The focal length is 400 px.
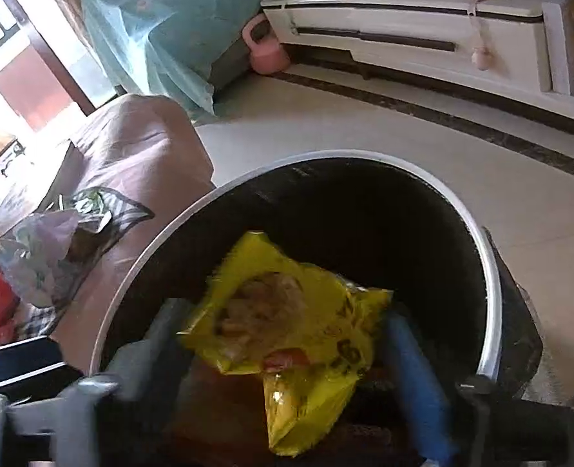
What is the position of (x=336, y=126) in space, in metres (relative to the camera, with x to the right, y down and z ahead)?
(0.150, -0.319, 1.159)

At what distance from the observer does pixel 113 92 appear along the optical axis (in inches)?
90.41

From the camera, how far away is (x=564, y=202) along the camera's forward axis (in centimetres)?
64.9

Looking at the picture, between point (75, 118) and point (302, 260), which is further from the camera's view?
point (75, 118)

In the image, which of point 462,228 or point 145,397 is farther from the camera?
point 462,228

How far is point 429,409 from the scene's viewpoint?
76 mm

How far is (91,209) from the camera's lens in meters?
0.336

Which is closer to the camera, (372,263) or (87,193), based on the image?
(372,263)

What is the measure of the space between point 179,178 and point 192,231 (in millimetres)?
155

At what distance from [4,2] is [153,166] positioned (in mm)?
2421

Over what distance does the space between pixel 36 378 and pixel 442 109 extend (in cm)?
108.5

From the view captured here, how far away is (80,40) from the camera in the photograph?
6.280 feet

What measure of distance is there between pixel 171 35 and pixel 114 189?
125.6 cm

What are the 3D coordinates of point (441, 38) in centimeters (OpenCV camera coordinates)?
(38.4, -47.2, 83.8)

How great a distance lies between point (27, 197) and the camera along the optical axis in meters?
0.432

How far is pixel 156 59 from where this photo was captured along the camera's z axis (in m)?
1.379

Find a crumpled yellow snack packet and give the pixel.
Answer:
(287, 323)

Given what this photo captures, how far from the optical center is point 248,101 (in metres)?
1.530
